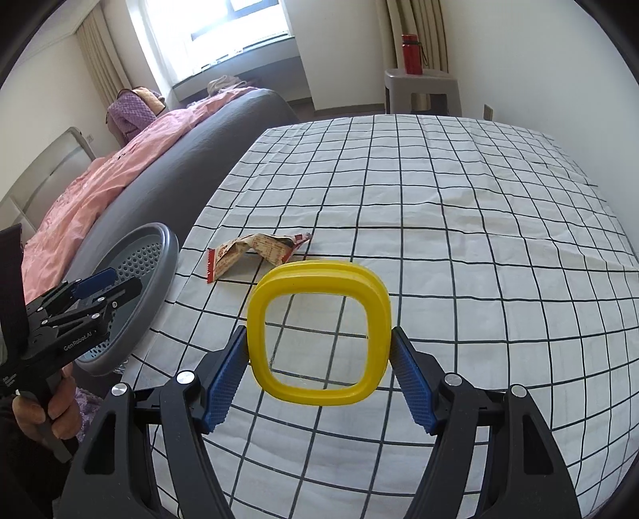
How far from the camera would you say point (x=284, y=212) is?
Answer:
The distance between the lens and point (x=284, y=212) is 295 millimetres.
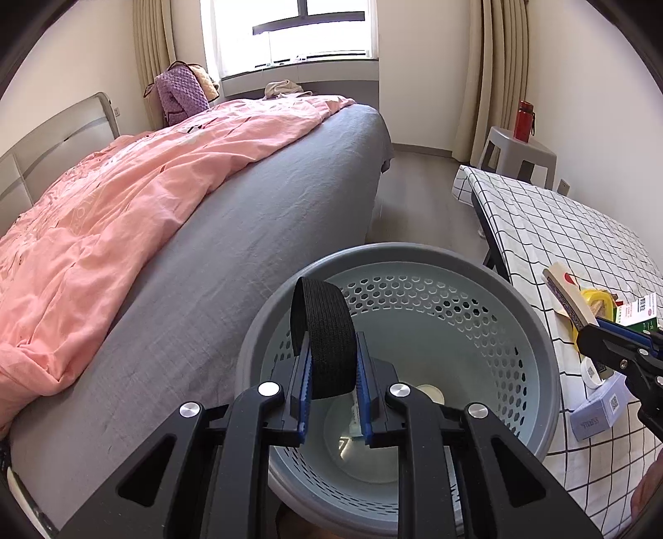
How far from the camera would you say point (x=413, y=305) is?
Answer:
The distance between the lens and point (x=413, y=305) is 298 millimetres.
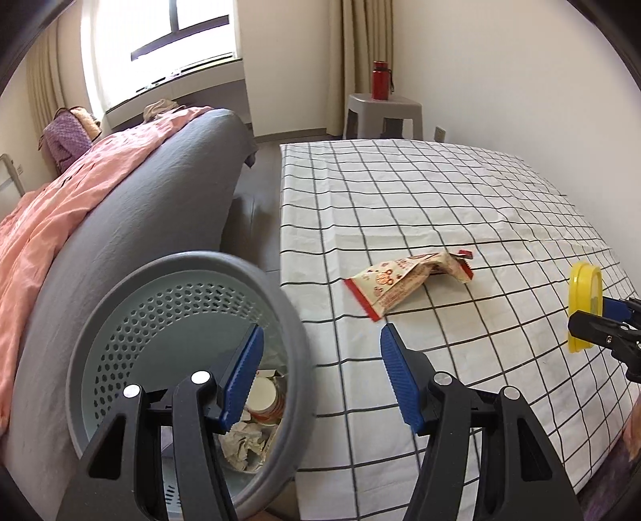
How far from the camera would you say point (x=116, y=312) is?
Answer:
The distance between the lens and point (x=116, y=312) is 211 millimetres.
